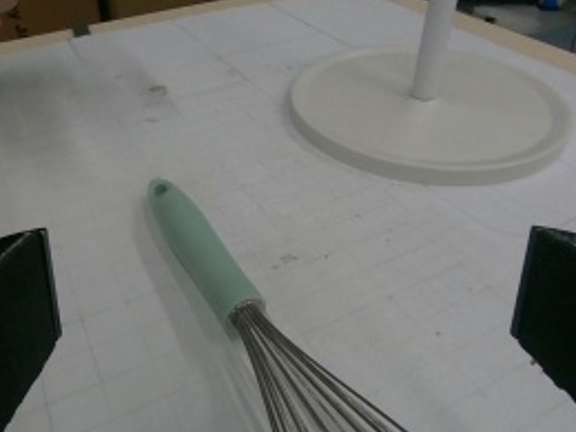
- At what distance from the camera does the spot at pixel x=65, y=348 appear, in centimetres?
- 21.4 centimetres
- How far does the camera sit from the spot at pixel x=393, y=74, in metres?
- 0.427 metres
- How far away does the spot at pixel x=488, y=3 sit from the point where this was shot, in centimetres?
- 261.1 centimetres
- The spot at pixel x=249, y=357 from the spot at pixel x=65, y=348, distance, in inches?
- 3.4 inches
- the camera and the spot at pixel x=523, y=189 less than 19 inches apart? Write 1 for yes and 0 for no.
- 1
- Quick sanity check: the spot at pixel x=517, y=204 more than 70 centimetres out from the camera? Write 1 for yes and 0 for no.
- 0
